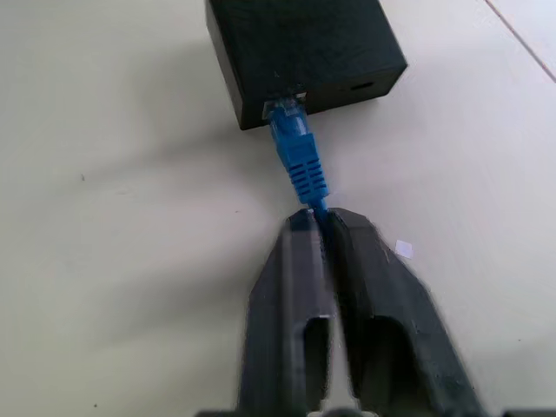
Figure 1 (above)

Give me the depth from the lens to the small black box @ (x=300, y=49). 9.8 cm from the camera.
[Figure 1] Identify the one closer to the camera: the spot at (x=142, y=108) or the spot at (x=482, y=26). I'd say the spot at (x=142, y=108).
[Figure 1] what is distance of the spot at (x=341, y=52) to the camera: About 9.9 cm from the camera.
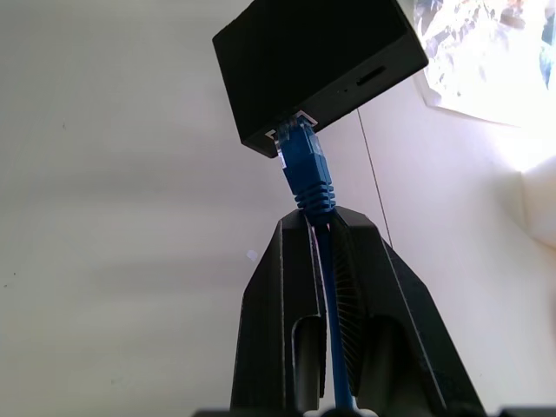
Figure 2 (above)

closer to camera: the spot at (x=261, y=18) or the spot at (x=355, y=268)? The spot at (x=355, y=268) is closer to the camera.
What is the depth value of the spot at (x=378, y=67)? Close to 8.9 cm.
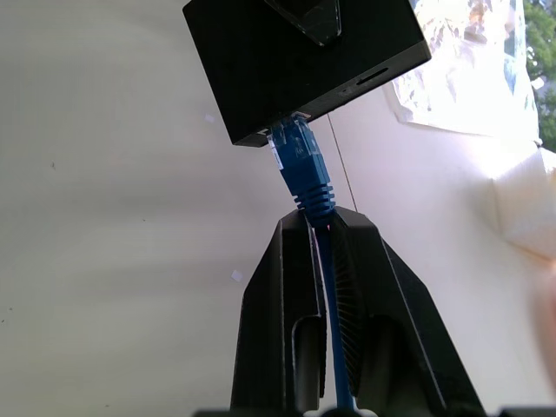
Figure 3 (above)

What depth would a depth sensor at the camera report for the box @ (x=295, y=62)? 9.1 cm, roughly.
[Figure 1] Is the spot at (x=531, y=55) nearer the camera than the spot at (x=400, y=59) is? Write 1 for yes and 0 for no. 0
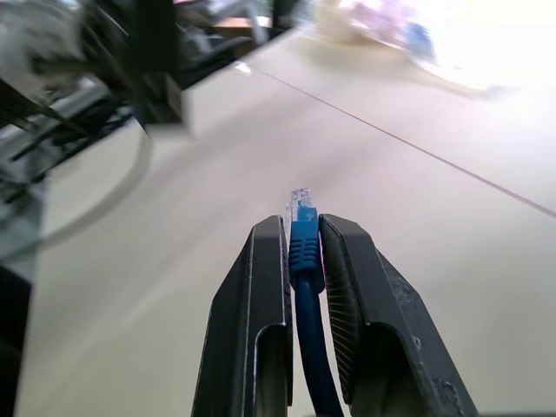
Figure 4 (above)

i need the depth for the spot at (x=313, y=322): Somewhere near 7.2 cm.
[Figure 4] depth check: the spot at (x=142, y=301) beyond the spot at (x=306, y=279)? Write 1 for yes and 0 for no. 1
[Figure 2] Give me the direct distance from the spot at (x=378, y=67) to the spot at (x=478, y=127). ~34.4 cm
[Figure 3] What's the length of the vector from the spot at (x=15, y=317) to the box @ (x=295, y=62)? My estimate is 14.3 cm.
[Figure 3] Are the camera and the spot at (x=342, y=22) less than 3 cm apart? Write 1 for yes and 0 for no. 0
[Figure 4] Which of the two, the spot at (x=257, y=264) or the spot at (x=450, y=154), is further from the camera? The spot at (x=450, y=154).
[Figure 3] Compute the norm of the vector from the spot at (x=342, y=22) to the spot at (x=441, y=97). 37.2 cm
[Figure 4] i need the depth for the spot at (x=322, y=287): Roughly 8.0 cm.
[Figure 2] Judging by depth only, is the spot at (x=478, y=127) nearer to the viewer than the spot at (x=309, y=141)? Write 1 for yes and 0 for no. 0
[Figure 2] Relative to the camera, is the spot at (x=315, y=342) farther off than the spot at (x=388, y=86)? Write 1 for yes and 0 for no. 0
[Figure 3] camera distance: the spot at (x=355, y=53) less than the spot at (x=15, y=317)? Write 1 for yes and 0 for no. 1
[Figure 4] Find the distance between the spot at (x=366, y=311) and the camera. Maybe 6.1 cm.
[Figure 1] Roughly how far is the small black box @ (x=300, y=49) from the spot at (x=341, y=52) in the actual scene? About 1.2 cm apart.
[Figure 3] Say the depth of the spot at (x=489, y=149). Its depth is about 43.3 cm.
